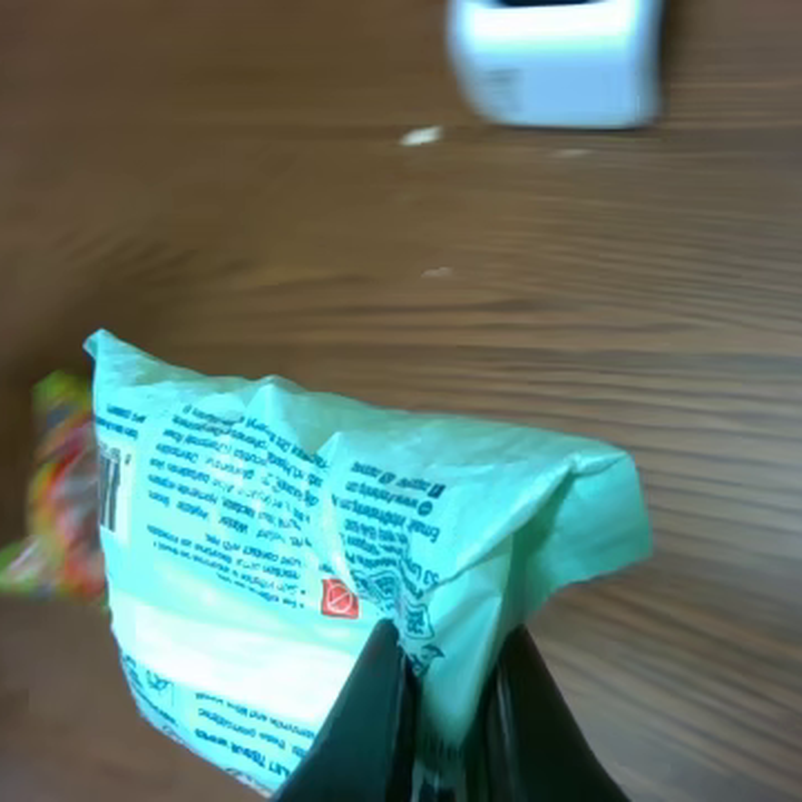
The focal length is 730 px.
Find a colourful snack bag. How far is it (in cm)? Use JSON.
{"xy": [52, 564], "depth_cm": 38.4}
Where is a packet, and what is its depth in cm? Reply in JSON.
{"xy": [315, 513], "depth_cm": 10.0}
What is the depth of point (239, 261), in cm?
44.0
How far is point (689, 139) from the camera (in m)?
0.341
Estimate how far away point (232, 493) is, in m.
0.108
